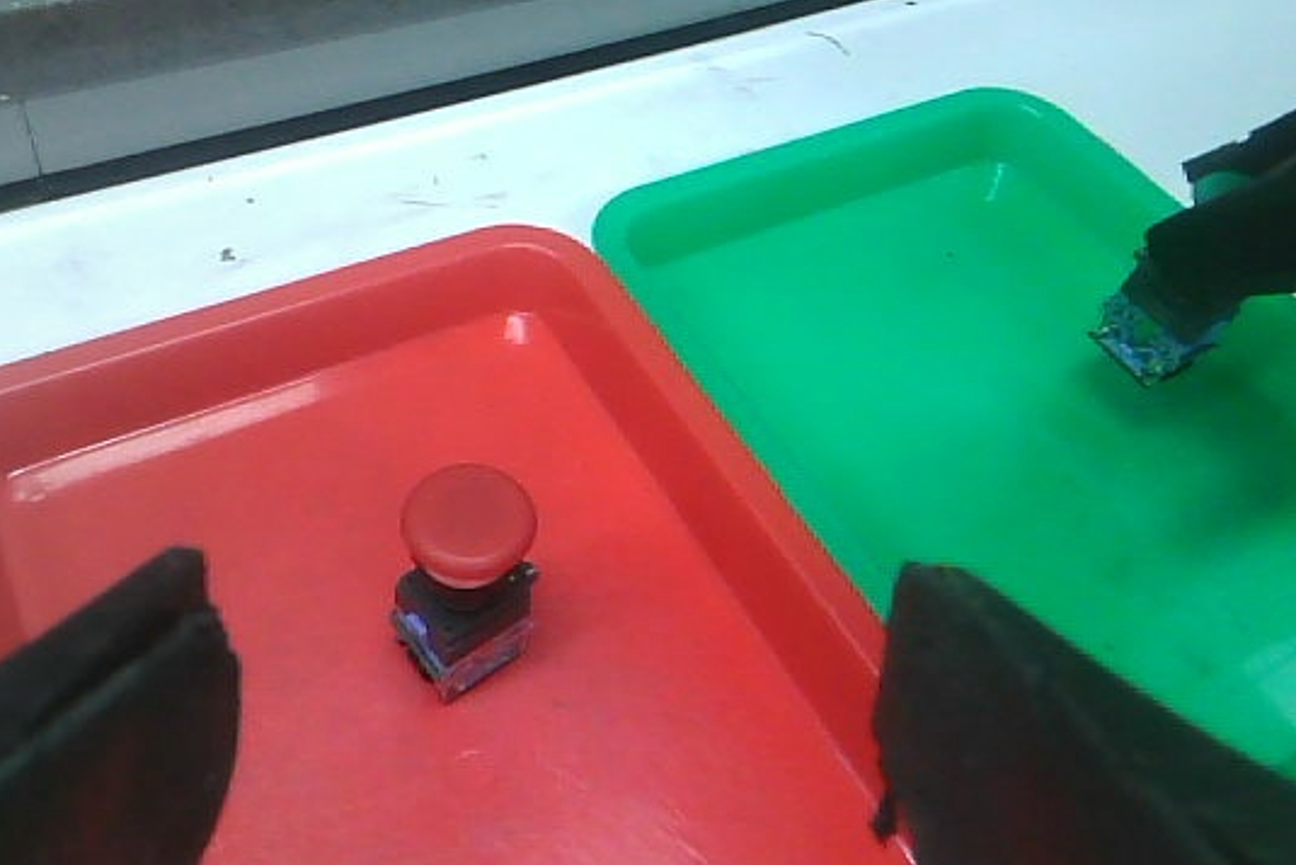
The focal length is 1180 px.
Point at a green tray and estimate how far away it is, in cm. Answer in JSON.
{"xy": [880, 289], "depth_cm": 52.5}
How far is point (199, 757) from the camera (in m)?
0.10
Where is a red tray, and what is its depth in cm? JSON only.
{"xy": [628, 820], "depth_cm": 35.5}
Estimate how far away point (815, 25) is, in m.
0.67
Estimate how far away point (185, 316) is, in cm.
43.5
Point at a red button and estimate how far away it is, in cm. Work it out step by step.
Position in the image: (466, 519)
Opposite edges: (423, 568), (512, 479)
Size in pixels = sqrt((512 - 423)^2 + (568 - 479)^2) = 126 px
Physical size: about 3.6 cm
Depth = focal length * physical size / size in pixels = 1180 * 3.6 / 126 = 33.7 cm
